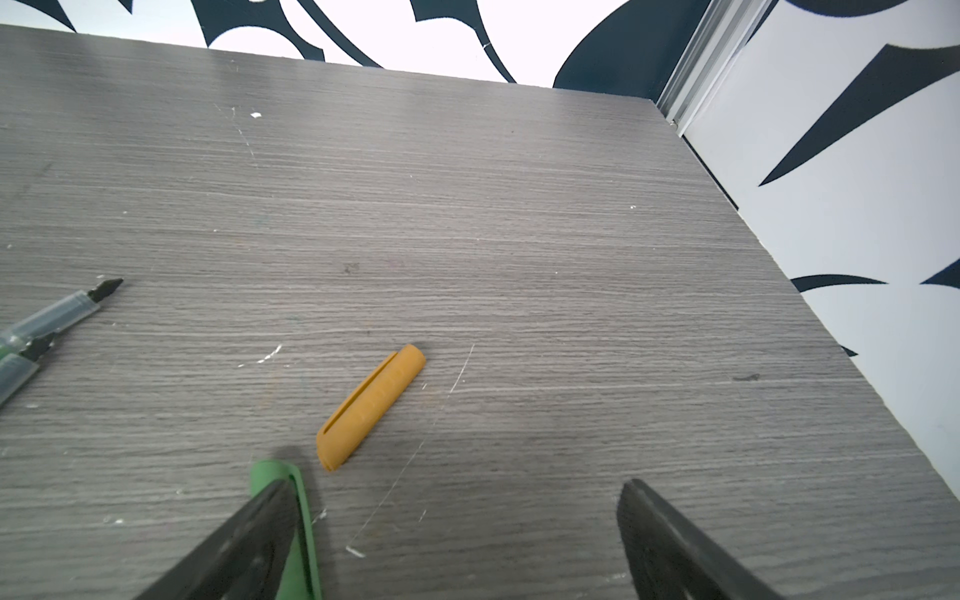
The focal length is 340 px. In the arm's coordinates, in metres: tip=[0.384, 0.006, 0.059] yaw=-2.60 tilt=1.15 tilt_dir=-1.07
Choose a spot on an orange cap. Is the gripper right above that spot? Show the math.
Orange cap: pixel (345, 430)
Going straight down, the gripper lands at: (453, 524)
Gap right in the picture ≈ -0.046 m
Gap up in the picture ≈ 0.028 m
Picture right, in the arm's axes = (cos(yaw), sin(yaw)) = (cos(-2.60), sin(-2.60)) = (-0.857, -0.516)
Picture up, in the arm's axes = (-sin(yaw), cos(yaw)) = (0.516, -0.857)
Move = gap right * picture right + gap up * picture up = -0.046 * (-0.857, -0.516) + 0.028 * (0.516, -0.857) = (0.054, 0.000) m
Goal = tip + move = (0.384, 0.006) + (0.054, 0.000) = (0.438, 0.006) m
Distance to move = sqrt(0.054^2 + 0.000^2) = 0.054 m
Lined up (within 0.02 m)? 0.054 >= 0.02, so no
